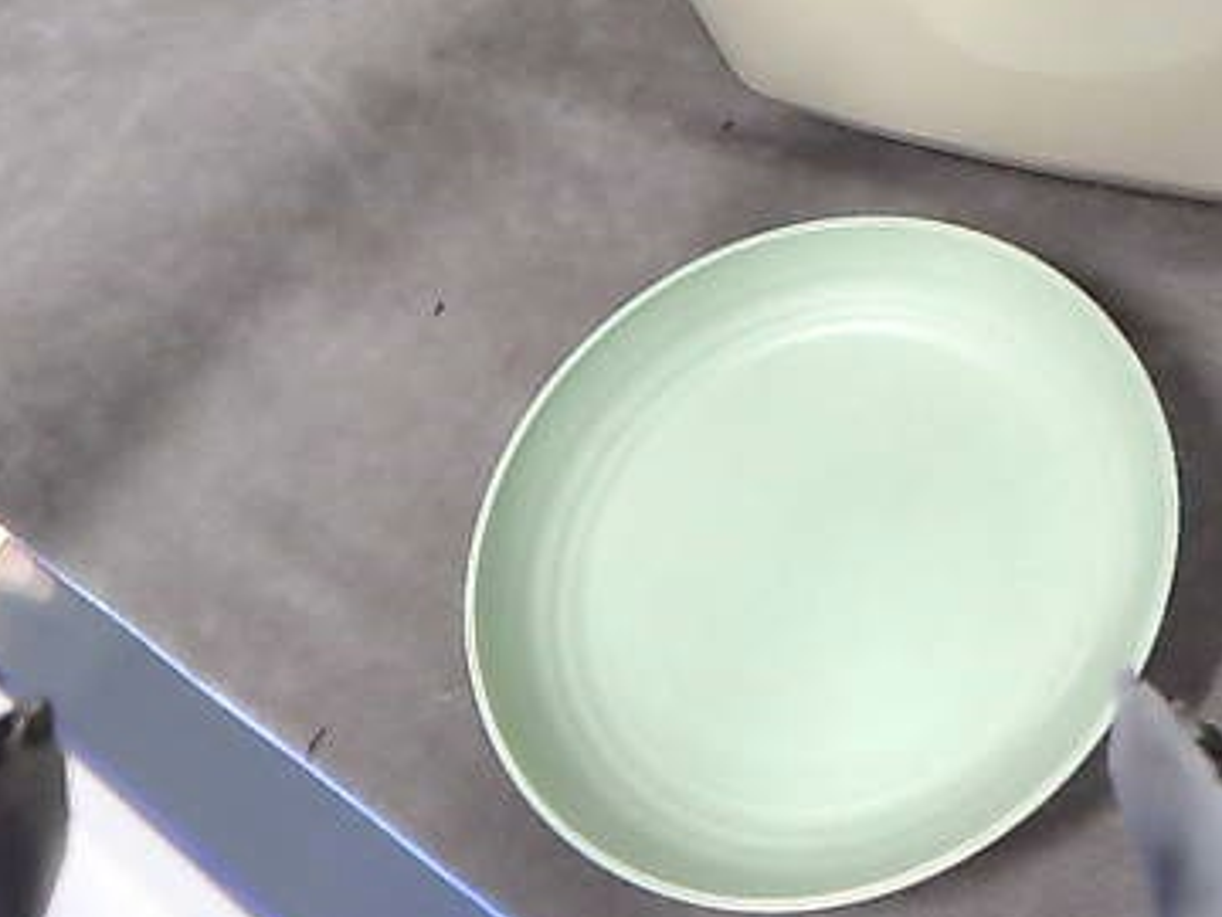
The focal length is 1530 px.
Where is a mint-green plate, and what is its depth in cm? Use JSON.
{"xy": [829, 558], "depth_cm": 41.7}
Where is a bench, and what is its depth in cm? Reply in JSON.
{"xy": [280, 151], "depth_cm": 62.2}
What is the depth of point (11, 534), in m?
0.589
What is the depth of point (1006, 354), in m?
0.418
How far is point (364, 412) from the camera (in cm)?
53.4
